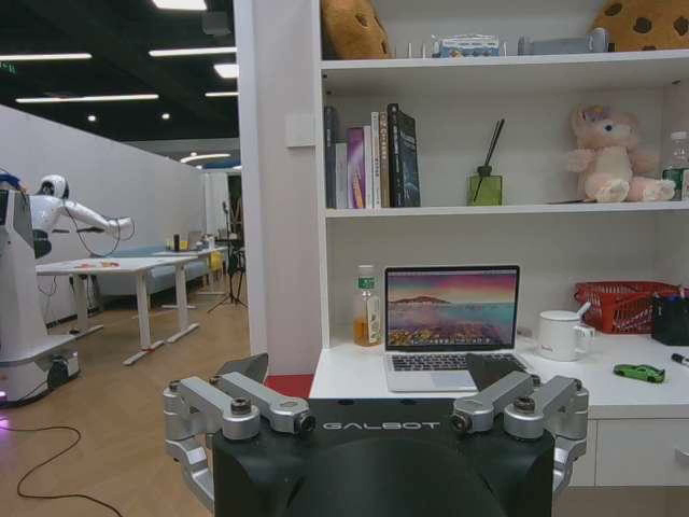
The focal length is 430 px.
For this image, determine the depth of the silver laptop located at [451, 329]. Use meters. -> 0.97 m
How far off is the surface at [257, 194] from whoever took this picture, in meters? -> 1.27 m
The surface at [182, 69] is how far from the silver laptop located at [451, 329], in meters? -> 7.20 m
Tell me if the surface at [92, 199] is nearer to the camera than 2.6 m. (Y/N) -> N
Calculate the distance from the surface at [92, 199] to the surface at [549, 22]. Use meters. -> 4.64 m
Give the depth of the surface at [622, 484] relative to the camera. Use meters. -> 0.56 m
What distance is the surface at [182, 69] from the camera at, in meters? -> 6.72 m
